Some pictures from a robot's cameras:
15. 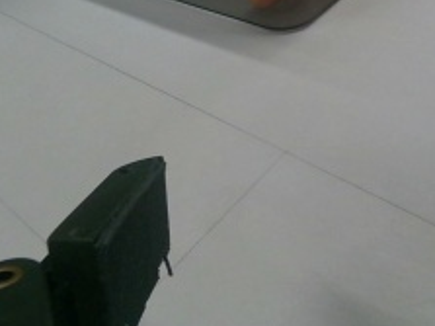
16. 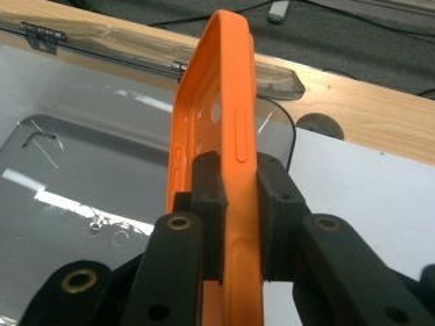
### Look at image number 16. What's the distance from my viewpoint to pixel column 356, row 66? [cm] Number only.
124.0

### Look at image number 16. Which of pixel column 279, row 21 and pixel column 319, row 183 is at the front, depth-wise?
pixel column 319, row 183

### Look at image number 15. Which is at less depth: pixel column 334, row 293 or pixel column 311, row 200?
pixel column 334, row 293

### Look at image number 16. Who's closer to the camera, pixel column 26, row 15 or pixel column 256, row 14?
pixel column 26, row 15

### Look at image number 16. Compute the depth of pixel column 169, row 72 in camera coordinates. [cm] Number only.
17.9

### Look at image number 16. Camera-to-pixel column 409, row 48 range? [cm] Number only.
130.9

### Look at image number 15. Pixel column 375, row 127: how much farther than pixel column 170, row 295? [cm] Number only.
2.9

